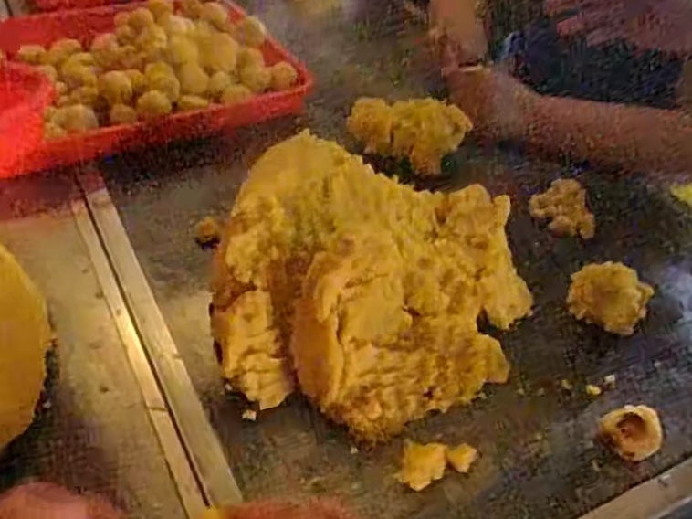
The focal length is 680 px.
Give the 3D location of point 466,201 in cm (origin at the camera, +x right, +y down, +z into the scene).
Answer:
(11.1, -5.3, 62.4)

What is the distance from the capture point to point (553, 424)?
1.722 feet

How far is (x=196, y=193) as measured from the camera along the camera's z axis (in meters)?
0.699

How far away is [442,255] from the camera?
1.991 feet

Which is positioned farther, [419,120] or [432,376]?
[419,120]

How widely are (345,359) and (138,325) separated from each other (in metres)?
0.186

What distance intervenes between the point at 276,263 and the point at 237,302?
0.140ft

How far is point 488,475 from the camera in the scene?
19.63 inches

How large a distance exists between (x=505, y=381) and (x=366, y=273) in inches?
5.83

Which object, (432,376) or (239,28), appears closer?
(432,376)

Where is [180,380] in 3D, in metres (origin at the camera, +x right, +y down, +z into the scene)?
(-0.130, 0.095, 0.537)

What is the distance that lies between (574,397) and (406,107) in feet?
1.236

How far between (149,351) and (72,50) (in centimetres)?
48.7

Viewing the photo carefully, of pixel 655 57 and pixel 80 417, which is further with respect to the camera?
pixel 655 57

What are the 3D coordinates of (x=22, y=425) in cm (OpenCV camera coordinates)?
(-22.8, 11.7, 48.0)

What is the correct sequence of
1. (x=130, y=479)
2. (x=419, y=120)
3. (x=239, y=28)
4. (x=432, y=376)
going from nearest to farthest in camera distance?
1. (x=130, y=479)
2. (x=432, y=376)
3. (x=419, y=120)
4. (x=239, y=28)

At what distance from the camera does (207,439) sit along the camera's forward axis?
1.642 ft

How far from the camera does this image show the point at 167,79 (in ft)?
2.460

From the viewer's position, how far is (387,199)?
60.0 centimetres

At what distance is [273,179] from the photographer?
55.0 centimetres

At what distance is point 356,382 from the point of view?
1.689ft

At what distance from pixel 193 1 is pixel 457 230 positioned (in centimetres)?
54.5

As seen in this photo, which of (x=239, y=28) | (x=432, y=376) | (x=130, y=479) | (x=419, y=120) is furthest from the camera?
(x=239, y=28)
